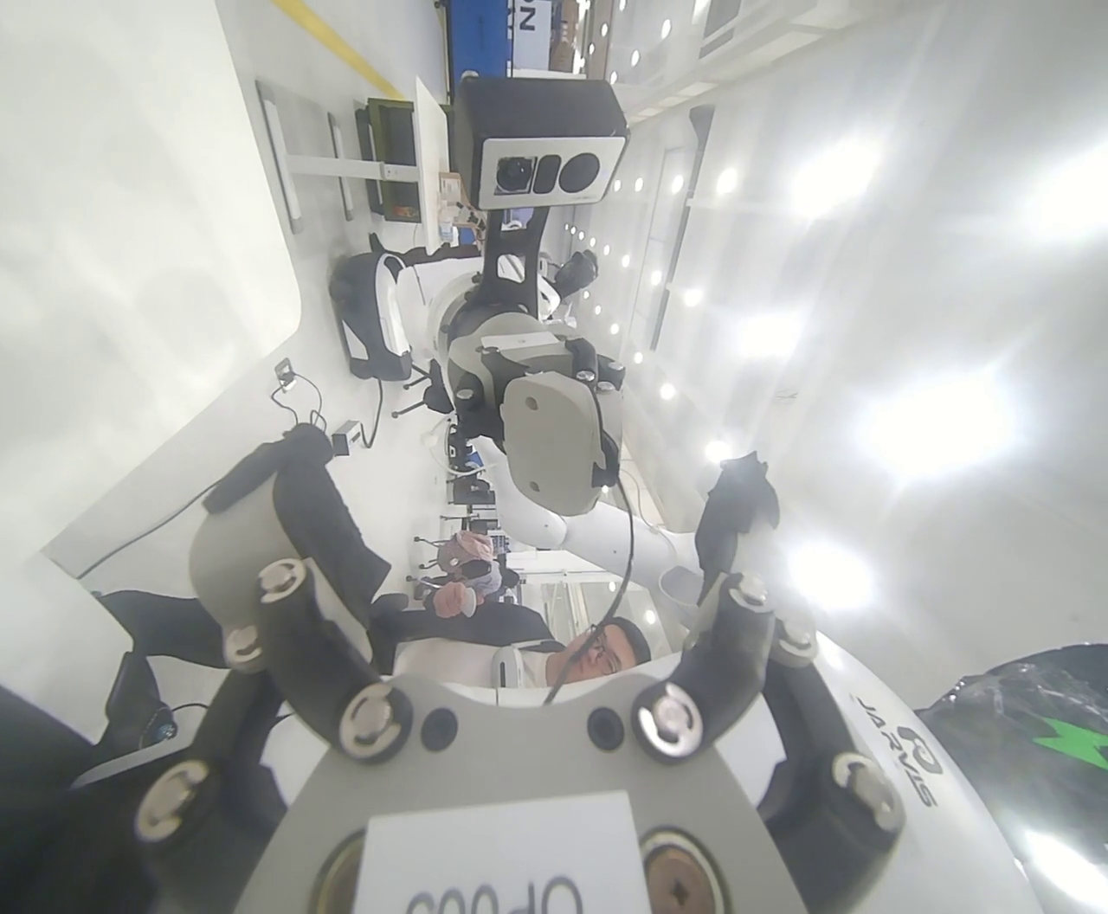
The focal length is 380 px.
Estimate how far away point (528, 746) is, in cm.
5.5
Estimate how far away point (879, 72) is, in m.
3.840
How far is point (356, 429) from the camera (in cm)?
224.6
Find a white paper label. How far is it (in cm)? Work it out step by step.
Position in the image: (567, 855)
Edge pixels: (363, 852), (639, 852)
Size in the image = 639 - 363 = 276 px
Real size ≈ 3.2 cm
Depth = focal length * real size / size in the image = 380 * 3.2 / 276 = 4.4 cm
